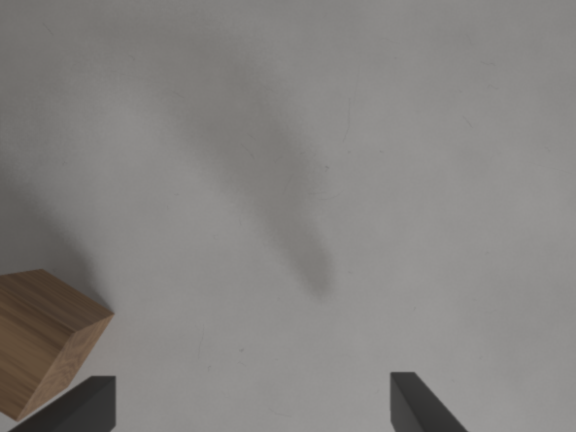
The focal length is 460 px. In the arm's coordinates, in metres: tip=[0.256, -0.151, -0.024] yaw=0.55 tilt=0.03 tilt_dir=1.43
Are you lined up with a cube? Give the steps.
Cube: pixel (43, 338)
Where the gripper would land: (263, 357)
Offset right in the image ≈ -0.065 m
Offset up in the image ≈ 0.016 m
Image right, in the arm's axes = (cos(yaw), sin(yaw)) = (cos(0.55), sin(0.55)) = (0.853, 0.523)
Image up, in the arm's axes = (-sin(yaw), cos(yaw)) = (-0.523, 0.853)
Move = offset right × image right + offset up × image up = -0.065 × (0.853, 0.523) + 0.016 × (-0.523, 0.853) = (-0.064, -0.020) m
Goal = tip + move = (0.256, -0.151) + (-0.064, -0.020) = (0.192, -0.171) m
Distance to move = √((-0.064)² + (-0.020)²) = 0.067 m
Lined up (within 0.02 m)? 0.067 ≥ 0.02, so no
